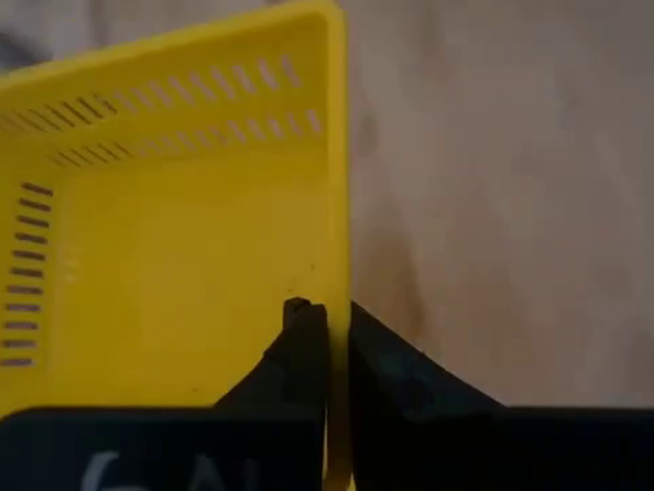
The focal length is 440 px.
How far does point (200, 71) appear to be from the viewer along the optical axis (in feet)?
0.436

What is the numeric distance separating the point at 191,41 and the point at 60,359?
5.41 inches

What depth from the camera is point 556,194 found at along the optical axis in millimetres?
228

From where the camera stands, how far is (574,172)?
0.745 feet

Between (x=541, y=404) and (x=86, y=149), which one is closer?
(x=86, y=149)

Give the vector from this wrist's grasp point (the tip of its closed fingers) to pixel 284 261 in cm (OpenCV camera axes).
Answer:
(-1.8, -1.5, 4.6)

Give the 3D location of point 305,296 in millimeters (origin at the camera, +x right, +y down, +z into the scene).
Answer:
(-8, 18, 152)

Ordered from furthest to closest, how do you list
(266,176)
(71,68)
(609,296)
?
(609,296) → (266,176) → (71,68)

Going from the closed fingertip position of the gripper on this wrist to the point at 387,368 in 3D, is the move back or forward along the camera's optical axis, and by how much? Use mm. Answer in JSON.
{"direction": "back", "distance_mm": 38}

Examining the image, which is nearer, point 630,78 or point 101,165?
point 101,165

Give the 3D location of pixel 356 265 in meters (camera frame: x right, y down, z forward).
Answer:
(0.016, 0.011, 0.251)

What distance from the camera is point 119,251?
0.176m

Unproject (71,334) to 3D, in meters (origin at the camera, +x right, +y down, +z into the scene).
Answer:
(-0.106, 0.037, 0.175)

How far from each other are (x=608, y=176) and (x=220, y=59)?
0.194 m

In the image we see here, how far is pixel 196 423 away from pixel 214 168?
0.488 ft

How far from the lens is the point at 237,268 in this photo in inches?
6.33

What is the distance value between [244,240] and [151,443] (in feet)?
0.429

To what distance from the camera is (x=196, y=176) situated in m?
0.173

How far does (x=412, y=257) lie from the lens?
243mm

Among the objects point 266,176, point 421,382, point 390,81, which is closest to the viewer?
point 421,382

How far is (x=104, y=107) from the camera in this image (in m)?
0.148

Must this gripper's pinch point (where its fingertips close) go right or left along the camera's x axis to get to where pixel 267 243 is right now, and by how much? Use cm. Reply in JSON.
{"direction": "left", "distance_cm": 2.4}

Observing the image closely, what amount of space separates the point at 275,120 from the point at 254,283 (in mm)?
58

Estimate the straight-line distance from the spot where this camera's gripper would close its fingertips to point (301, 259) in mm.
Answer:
49

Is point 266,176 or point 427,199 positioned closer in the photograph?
point 266,176

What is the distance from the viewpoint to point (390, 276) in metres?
0.245
